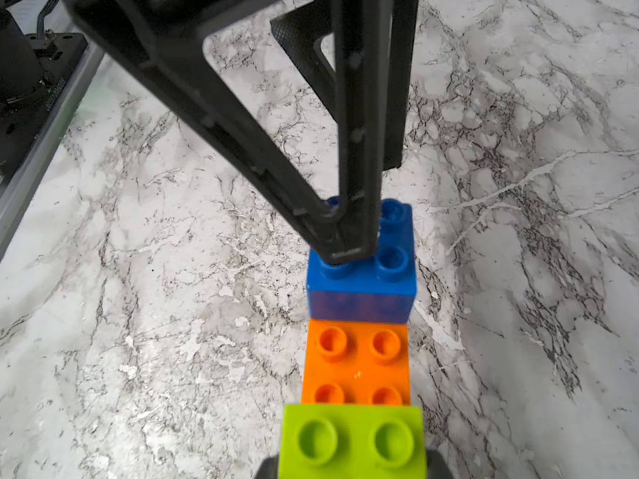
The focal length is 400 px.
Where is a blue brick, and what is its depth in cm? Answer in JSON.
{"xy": [363, 291], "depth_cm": 10.9}
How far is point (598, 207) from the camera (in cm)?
32.4
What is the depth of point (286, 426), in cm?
8.8
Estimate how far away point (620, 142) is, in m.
0.370
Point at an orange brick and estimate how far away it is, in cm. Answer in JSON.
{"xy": [355, 353], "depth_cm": 11.4}
